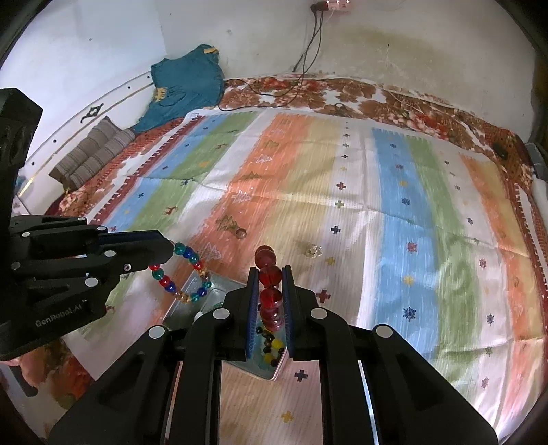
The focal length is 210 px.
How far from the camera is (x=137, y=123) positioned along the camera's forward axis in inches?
29.35

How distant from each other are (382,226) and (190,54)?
1.229 metres

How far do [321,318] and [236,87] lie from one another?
1045 mm

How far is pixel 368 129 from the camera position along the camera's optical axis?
56.1 cm

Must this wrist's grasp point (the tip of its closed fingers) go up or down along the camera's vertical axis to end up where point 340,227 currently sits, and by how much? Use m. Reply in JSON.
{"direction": "up", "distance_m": 0.031}

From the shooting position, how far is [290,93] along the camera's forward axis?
75.2cm

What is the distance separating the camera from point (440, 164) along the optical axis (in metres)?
0.445

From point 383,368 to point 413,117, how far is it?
2.826ft

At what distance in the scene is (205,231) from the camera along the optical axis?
0.363m

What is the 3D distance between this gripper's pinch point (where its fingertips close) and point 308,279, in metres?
0.177

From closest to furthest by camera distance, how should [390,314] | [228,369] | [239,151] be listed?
[228,369]
[390,314]
[239,151]

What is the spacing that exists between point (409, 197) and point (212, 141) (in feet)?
1.774

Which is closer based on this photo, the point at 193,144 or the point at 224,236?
the point at 224,236

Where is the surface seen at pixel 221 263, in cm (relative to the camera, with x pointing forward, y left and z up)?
(32.4, 8.3, -6.3)

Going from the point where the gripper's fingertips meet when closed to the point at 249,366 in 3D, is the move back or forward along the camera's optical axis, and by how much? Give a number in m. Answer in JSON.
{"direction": "forward", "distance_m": 0.089}

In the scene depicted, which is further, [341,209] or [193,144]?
[193,144]

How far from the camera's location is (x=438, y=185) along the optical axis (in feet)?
1.291

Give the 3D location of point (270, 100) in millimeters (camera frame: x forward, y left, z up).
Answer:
(737, 12, 492)

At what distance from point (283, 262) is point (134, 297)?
0.256 metres

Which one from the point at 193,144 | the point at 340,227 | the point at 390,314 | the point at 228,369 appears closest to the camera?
the point at 228,369

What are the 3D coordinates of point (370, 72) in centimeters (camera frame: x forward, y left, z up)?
(67.6, -42.8, 67.1)

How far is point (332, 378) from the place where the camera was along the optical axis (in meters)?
0.047

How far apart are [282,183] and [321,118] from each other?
352 mm

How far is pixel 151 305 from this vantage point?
271mm

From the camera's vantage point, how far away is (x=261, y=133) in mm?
567

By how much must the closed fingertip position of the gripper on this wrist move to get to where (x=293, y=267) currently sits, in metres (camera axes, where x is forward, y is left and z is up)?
(0.181, -0.029, -0.028)
